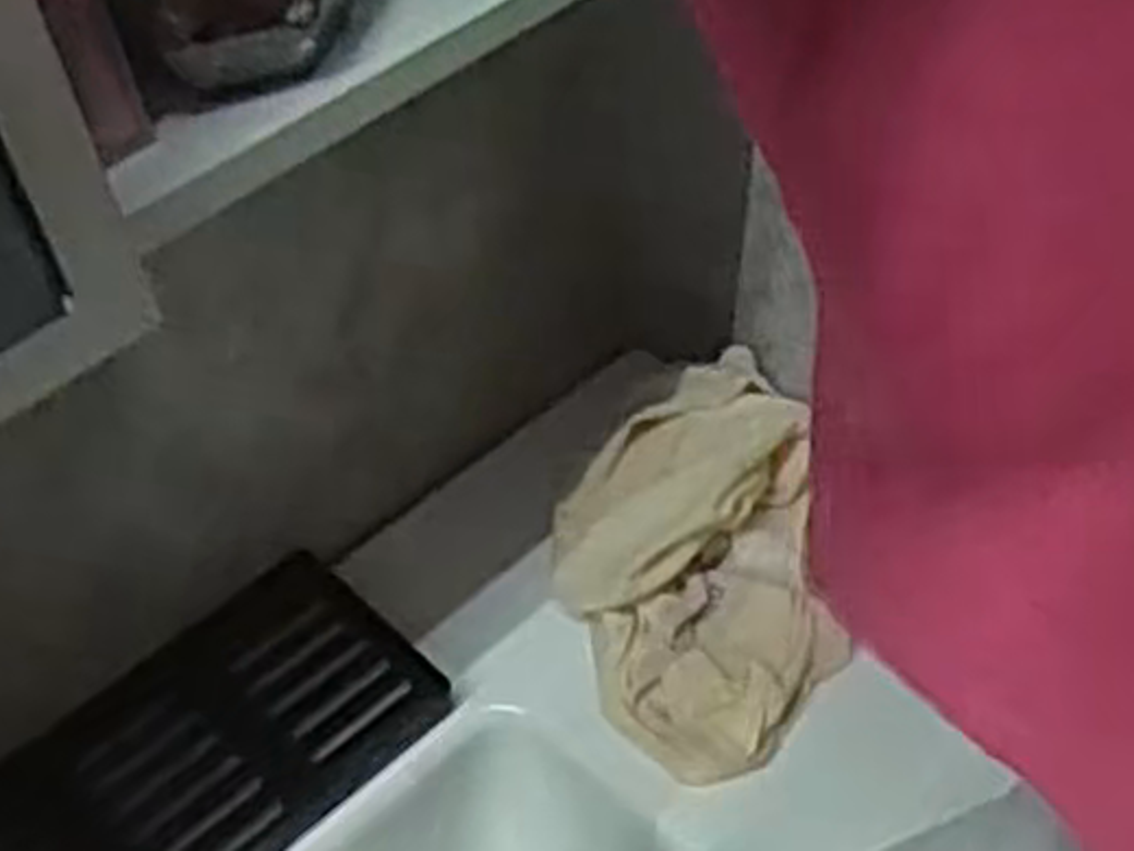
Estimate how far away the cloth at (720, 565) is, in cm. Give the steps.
Edges: (685, 367), (760, 768)
Physical span ≈ 17.7 cm
Span in the image = √((760 − 685)² + (768 − 367)²) = 408 px
Focal length ≈ 1610 px
Distance from the camera = focal length × physical span / span in the image = 1610 × 17.7 / 408 = 69.8 cm
